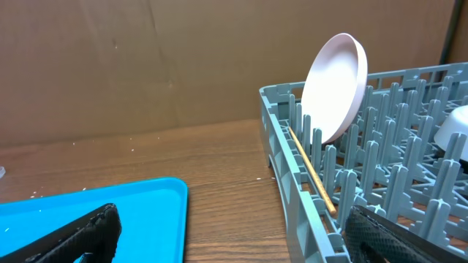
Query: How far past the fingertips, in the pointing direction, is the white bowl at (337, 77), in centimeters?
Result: Approx. 33.2 cm
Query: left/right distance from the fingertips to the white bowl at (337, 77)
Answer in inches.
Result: Right: 7.0 in
